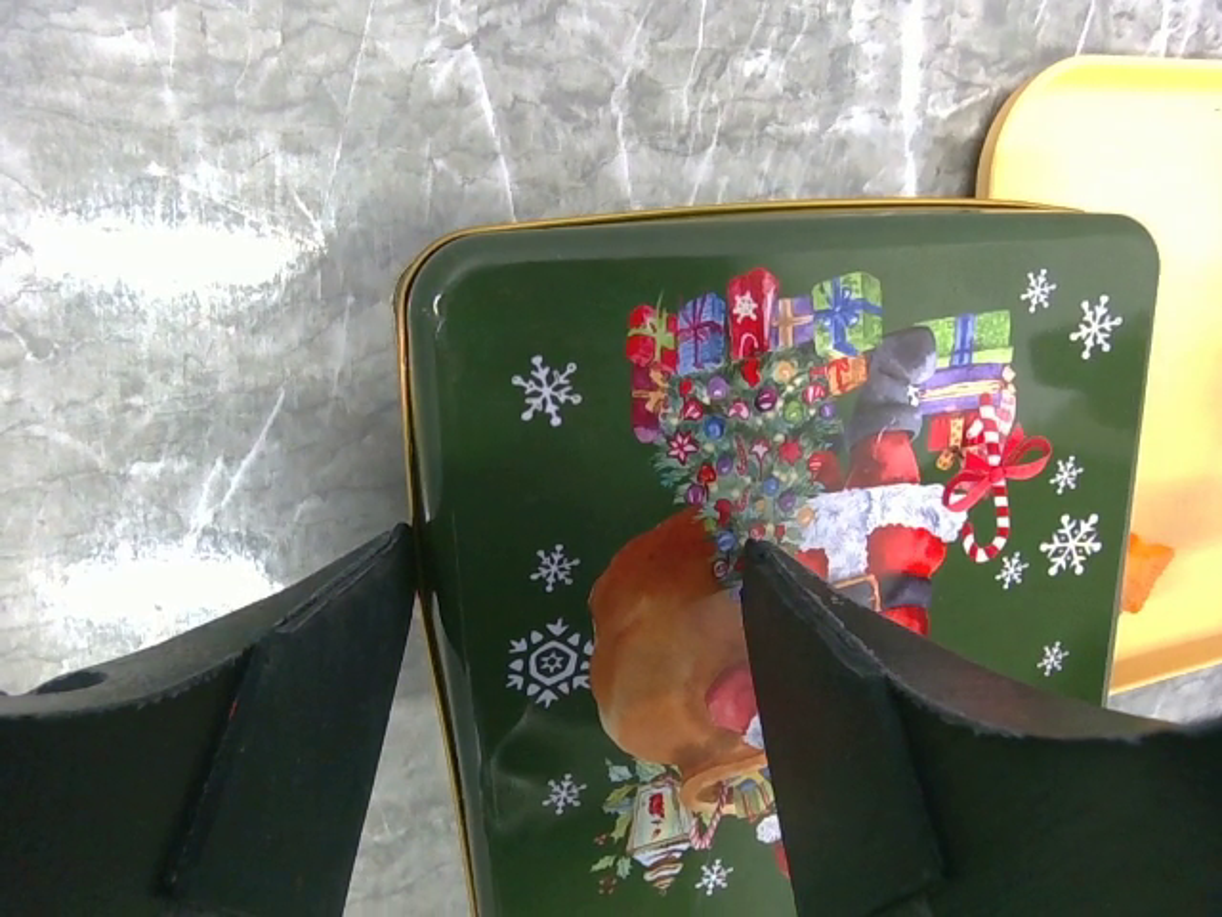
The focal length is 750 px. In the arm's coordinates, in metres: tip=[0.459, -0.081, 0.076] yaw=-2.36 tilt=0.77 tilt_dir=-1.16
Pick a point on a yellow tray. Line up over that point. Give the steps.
Yellow tray: pixel (1104, 134)
Spot straight below the gripper: (578, 552)
Error right in the image: about 0.192 m
Error up in the image: about 0.108 m
Image right, in the arm's axes = (cos(yaw), sin(yaw)) = (cos(-2.36), sin(-2.36)) = (-0.710, -0.704)
Image up, in the arm's axes = (-sin(yaw), cos(yaw)) = (0.704, -0.710)
Move = error right * image right + error up * image up = 0.192 * (-0.710, -0.704) + 0.108 * (0.704, -0.710) = (-0.060, -0.212) m
New position = tip + move = (0.459, -0.081) + (-0.060, -0.212) = (0.399, -0.293) m
Length of the move = sqrt((-0.060)^2 + (-0.212)^2) = 0.220 m
Lined up already (within 0.02 m)? 0.220 >= 0.02, so no
